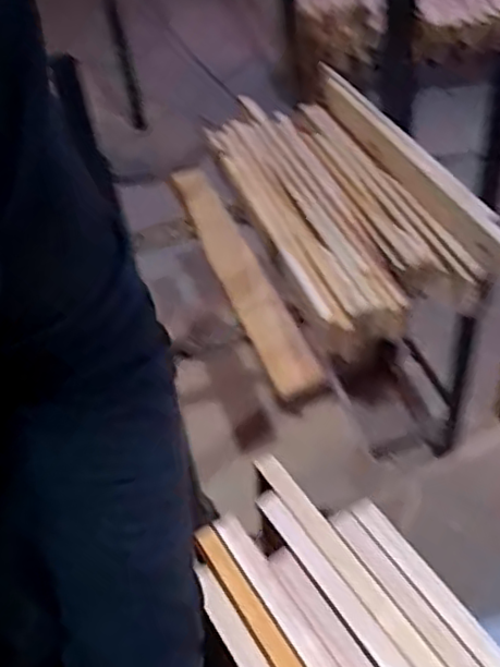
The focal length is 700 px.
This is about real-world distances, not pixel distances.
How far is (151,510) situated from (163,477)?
0.016 meters

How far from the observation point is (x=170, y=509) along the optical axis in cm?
33.7

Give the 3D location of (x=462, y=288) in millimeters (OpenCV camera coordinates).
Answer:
(270, -58, 894)

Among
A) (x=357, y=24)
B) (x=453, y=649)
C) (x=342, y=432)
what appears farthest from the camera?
(x=357, y=24)

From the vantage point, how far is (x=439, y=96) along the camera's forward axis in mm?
2112

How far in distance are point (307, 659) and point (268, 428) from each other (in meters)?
0.800

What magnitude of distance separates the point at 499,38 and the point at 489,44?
0.105ft

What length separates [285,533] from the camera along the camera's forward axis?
440mm

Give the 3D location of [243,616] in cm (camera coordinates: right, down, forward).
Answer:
(-0.4, 15.9, 41.0)

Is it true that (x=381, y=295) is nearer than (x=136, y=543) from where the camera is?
No

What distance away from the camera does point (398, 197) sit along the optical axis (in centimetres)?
100.7

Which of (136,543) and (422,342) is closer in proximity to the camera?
(136,543)

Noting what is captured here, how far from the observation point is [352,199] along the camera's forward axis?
3.327 feet

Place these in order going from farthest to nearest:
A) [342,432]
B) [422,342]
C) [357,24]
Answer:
[357,24]
[422,342]
[342,432]

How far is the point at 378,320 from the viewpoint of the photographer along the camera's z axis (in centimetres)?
87.0

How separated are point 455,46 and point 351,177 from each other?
1201 mm

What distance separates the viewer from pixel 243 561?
0.431m

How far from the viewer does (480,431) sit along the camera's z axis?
139.0 centimetres

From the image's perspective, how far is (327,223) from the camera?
0.994 metres

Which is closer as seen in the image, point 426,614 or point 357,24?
point 426,614

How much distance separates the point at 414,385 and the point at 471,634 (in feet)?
3.455

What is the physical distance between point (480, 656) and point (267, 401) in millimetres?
847

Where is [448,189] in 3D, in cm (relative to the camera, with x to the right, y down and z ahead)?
(25.9, -18.8, 90.8)
